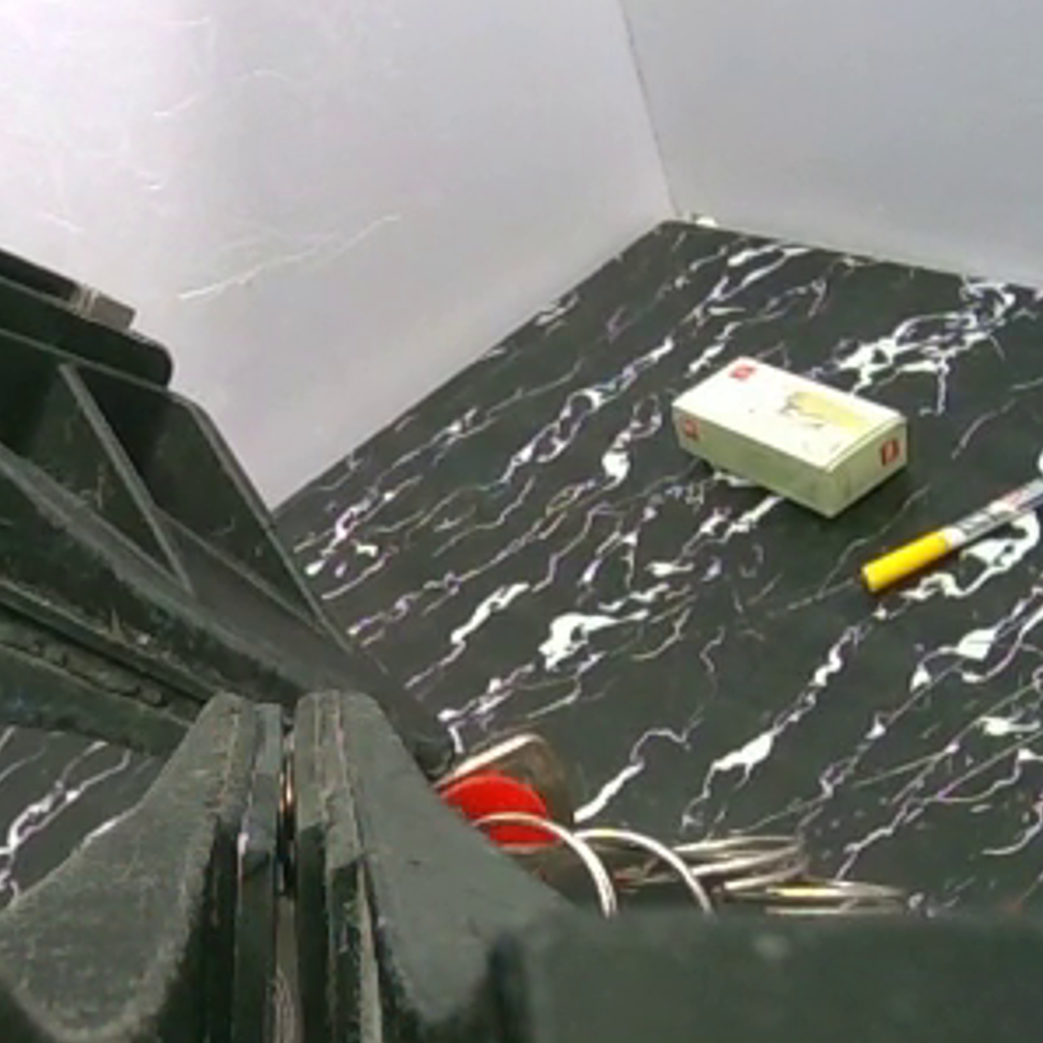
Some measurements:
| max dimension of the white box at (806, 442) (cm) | 11.4 |
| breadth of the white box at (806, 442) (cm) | 5.9 |
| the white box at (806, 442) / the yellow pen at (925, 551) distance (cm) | 8.3 |
